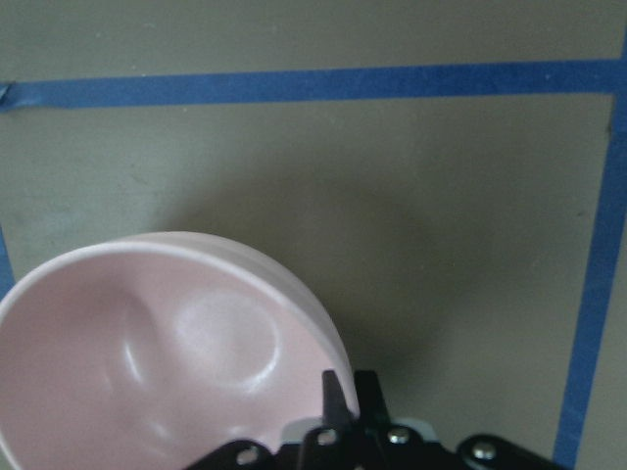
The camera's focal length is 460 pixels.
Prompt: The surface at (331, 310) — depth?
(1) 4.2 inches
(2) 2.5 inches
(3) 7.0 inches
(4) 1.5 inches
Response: (3)

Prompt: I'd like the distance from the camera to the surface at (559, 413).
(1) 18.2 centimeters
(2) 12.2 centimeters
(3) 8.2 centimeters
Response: (1)

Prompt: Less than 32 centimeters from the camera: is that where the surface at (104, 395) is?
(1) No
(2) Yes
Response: (2)

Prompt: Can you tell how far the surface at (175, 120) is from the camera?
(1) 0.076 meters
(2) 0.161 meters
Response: (2)

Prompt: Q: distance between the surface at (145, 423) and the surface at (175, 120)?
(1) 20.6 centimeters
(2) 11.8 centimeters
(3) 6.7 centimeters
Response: (2)

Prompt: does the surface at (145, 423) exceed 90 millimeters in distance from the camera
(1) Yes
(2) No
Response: (1)

